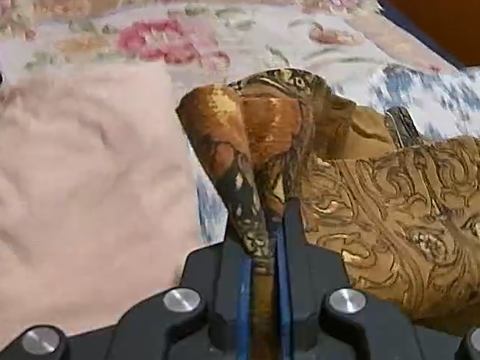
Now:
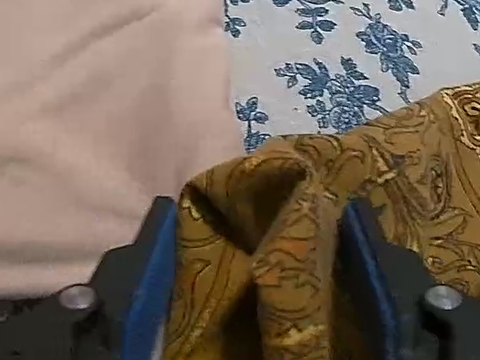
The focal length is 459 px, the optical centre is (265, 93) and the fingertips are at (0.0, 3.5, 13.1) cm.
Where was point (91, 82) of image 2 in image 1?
[115, 277]
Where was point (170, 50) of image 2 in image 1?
[164, 258]
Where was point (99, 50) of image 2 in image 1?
[119, 258]
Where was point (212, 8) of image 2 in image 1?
[192, 227]
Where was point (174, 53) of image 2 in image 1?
[166, 260]
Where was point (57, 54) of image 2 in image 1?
[93, 259]
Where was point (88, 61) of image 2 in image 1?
[112, 264]
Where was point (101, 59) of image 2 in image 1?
[121, 263]
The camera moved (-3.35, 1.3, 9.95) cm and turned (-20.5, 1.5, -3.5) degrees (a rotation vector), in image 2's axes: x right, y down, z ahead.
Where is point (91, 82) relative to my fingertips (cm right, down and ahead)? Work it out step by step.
In image 1: (115, 277)
Lens distortion: too large to triangulate
Estimated depth ~ 13.6 cm
Right of the camera ~ -5.4 cm
Down from the camera ~ -0.3 cm
From the fingertips = (right, down, depth) - fingertips = (-5.4, -0.3, 13.6) - (0.0, 3.5, 13.1) = (-5.4, -3.8, 0.5) cm
Between the fingers? no
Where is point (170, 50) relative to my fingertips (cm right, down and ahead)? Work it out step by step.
In image 1: (164, 258)
Lens distortion: too large to triangulate
Estimated depth ~ 15.0 cm
Right of the camera = (x - centre x) * depth / focal length = (170 - 265) * 15.0 / 459 = -3.1 cm
Down from the camera = (y - centre y) * depth / focal length = (50 - 93) * 15.0 / 459 = -1.4 cm
From the fingertips = (right, down, depth) - fingertips = (-3.1, -1.4, 15.0) - (0.0, 3.5, 13.1) = (-3.1, -4.9, 1.9) cm
Between the fingers? no
